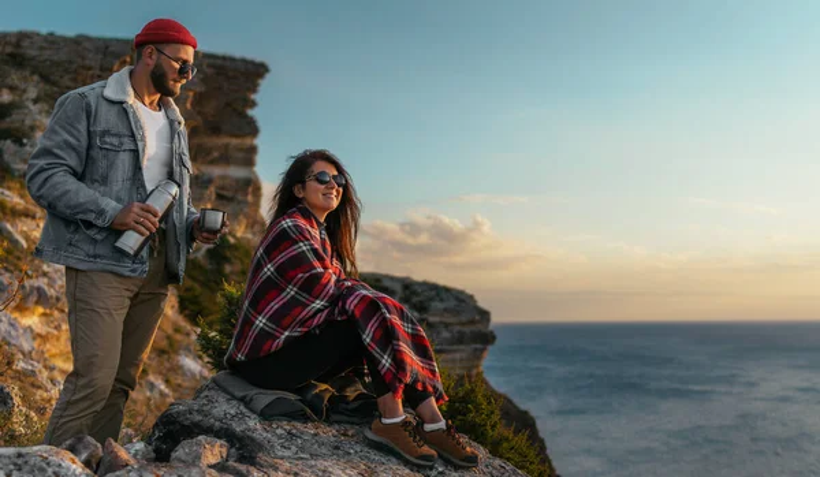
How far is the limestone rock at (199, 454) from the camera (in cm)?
321.5
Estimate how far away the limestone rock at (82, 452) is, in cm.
294.2
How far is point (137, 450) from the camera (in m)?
3.98
